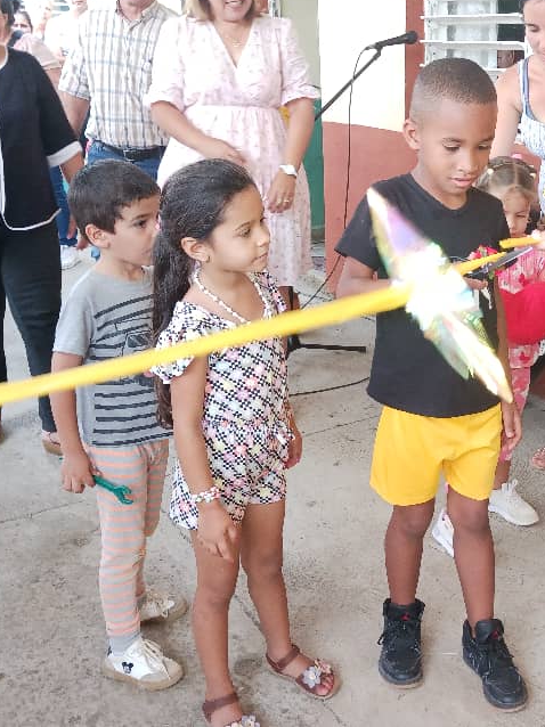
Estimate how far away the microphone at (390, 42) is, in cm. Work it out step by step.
Edge pixels: (365, 47), (418, 37)
True size across the line of sight ≈ 23.8 cm
Apparent size = √((418 - 365)² + (47 - 37)²) = 54 px
Focal length ≈ 860 px
Distance from the camera = focal length · true size / apparent size = 860 · 23.8 / 54 = 379.0 cm
